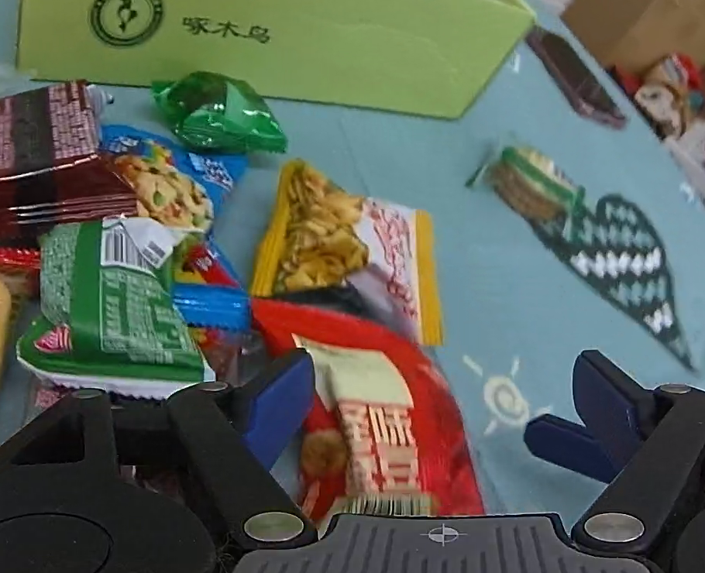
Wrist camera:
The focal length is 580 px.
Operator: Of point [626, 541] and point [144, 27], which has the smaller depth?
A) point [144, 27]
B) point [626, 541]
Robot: B) point [626, 541]
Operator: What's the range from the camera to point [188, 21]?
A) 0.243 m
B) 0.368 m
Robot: A) 0.243 m
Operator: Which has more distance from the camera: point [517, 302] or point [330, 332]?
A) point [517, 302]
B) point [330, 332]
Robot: A) point [517, 302]
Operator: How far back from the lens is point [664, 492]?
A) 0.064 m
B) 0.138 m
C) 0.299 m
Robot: A) 0.064 m
